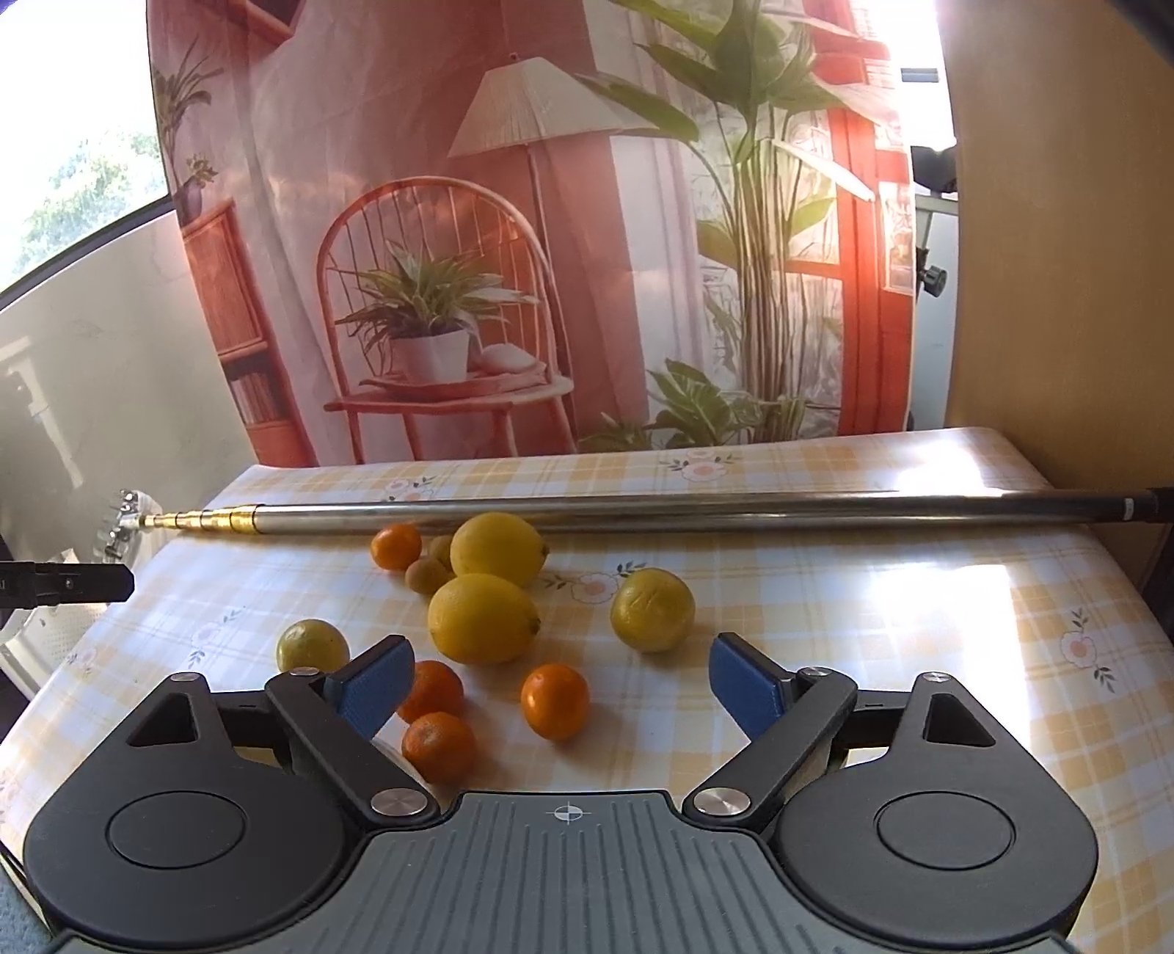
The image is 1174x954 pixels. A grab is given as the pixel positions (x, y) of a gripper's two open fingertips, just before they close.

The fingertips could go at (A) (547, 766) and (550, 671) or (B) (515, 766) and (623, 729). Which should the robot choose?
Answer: A

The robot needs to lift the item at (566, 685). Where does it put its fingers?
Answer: [[507, 729], [611, 699]]

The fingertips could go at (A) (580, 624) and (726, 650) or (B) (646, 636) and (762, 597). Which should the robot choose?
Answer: A

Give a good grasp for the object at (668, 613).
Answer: [[596, 634], [714, 622]]

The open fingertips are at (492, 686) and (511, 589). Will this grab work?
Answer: Yes

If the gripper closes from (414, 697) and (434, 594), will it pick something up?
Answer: No

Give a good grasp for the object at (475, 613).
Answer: [[416, 652], [559, 611]]

